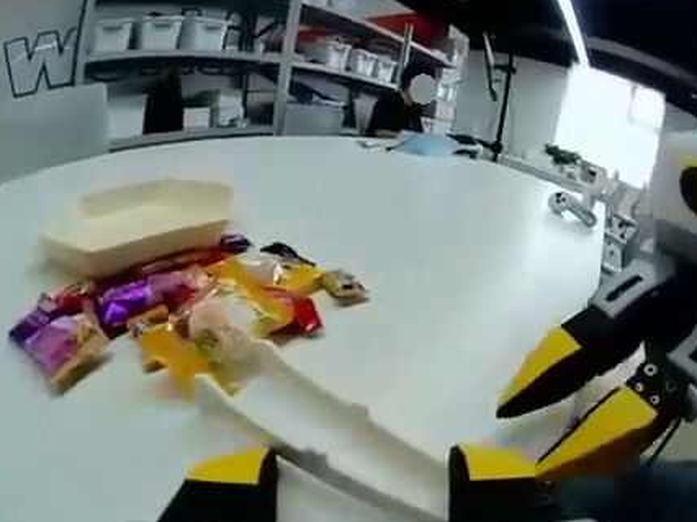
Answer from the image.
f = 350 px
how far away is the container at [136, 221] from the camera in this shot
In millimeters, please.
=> 315 mm
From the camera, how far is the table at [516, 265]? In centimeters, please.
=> 34 cm
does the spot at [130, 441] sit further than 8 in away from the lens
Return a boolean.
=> false
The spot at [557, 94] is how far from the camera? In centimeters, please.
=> 421 cm
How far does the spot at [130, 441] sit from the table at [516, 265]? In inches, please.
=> 14 in
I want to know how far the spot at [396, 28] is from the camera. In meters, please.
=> 3.56 m
